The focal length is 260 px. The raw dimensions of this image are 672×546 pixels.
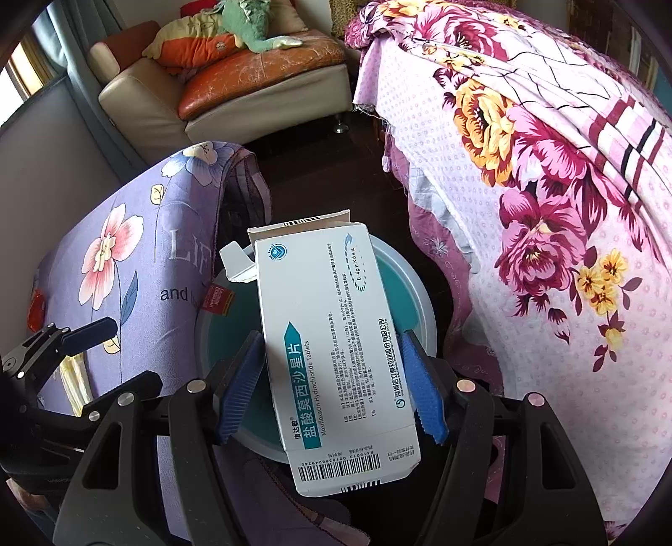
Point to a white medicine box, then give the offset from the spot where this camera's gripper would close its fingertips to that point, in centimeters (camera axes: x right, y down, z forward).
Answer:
(332, 349), offset (-0.1, -0.1, -1.7)

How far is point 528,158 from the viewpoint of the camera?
0.164 m

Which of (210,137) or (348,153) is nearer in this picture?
(210,137)

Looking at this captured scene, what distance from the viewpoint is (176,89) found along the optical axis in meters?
0.746

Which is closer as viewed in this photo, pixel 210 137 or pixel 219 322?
pixel 219 322

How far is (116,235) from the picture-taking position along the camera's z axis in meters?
0.267

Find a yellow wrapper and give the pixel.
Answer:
[76,378]

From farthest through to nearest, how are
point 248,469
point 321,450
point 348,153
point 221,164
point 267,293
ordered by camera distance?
point 348,153, point 221,164, point 248,469, point 267,293, point 321,450

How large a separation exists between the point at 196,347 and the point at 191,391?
171mm

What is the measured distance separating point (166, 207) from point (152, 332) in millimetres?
153

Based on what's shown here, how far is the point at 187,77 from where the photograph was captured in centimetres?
80.2

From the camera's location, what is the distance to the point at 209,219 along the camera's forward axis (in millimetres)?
291

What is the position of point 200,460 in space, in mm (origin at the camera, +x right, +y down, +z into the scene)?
(-32, 46, 44)

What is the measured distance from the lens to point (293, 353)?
0.111 meters

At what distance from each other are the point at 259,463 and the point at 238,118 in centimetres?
99.3

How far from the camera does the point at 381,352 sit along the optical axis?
0.113 m

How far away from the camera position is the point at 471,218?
11.53 inches

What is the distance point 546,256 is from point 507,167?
3.69 inches

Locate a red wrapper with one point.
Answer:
(36, 311)

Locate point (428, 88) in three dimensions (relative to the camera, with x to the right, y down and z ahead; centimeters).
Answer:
(12.7, -24.0, 26.1)
